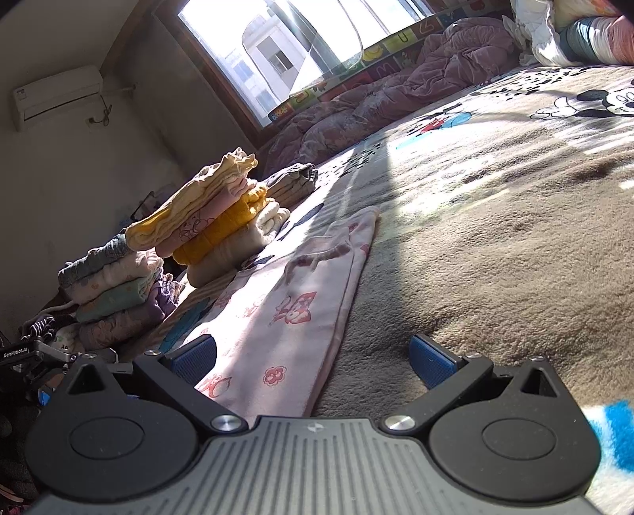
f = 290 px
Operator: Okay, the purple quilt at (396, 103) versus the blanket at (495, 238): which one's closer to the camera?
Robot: blanket
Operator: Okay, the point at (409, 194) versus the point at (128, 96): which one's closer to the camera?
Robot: point at (409, 194)
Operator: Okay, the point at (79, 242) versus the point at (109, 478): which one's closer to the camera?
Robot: point at (109, 478)
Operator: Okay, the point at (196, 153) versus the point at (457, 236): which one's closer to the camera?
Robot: point at (457, 236)
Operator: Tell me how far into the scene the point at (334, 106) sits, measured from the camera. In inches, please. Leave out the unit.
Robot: 55.8
